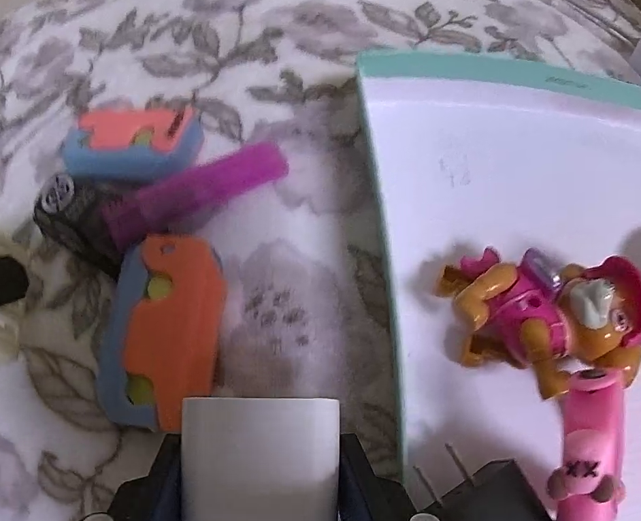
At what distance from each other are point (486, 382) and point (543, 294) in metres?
0.038

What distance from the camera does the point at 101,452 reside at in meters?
0.135

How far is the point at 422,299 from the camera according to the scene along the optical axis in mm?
155

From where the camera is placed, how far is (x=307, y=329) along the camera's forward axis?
0.154m

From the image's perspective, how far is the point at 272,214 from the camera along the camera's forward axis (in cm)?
17.7

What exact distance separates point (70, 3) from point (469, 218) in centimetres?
42.2

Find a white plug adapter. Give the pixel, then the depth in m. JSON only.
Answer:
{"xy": [260, 472], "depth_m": 0.092}

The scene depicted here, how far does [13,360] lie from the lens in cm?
15.3

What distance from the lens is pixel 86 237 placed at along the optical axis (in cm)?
15.5

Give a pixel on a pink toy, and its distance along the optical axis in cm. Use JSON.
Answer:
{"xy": [586, 468], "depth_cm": 8.5}

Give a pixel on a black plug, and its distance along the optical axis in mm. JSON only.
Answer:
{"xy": [487, 492], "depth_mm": 100}

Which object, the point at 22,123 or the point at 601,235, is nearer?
the point at 601,235

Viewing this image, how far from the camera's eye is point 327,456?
0.096 meters

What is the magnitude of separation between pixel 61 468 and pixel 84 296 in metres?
0.077

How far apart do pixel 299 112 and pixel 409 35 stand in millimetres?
100

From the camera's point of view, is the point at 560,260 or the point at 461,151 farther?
the point at 461,151

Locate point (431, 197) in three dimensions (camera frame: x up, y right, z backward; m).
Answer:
(0.028, 0.048, -0.175)

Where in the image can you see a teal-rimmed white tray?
[399,291]

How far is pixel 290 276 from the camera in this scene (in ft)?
0.539

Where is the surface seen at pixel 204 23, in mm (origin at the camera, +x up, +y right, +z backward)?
(169, -72, -252)

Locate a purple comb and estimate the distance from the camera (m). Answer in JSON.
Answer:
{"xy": [201, 189], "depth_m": 0.166}

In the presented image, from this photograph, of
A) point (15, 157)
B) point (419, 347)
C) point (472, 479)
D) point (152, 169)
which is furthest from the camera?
point (15, 157)
